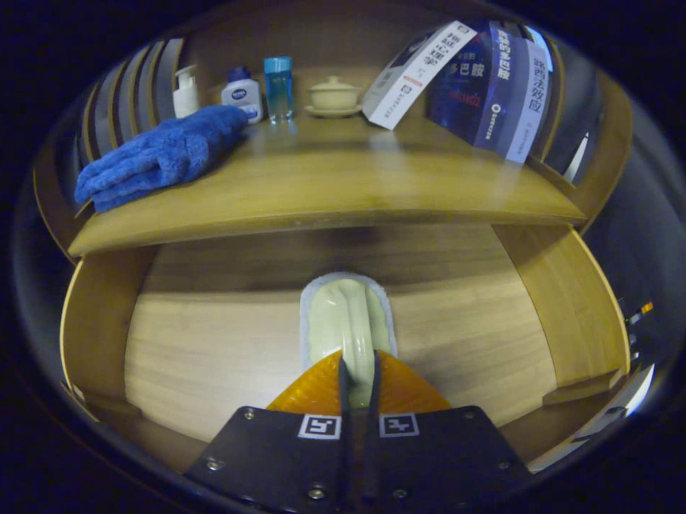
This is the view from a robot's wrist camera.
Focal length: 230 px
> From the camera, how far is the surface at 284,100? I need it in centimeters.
26.0 centimetres
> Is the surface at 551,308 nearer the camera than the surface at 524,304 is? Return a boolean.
True
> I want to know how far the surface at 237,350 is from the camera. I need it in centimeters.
17.2 centimetres
